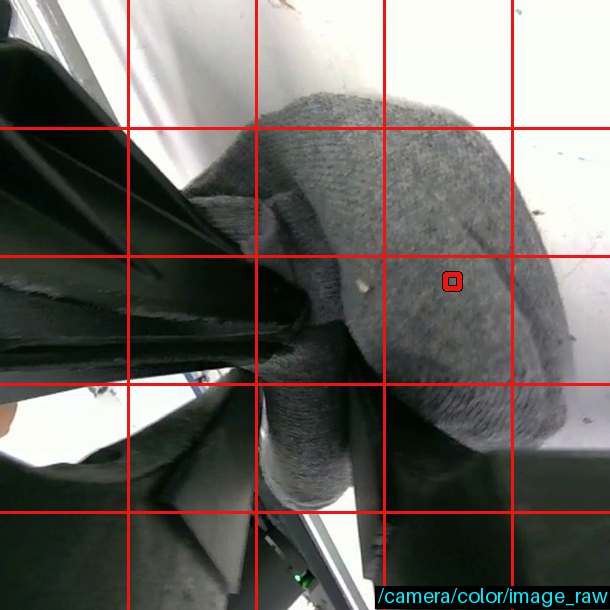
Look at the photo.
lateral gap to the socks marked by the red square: 0.028 meters right
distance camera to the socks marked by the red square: 0.087 meters
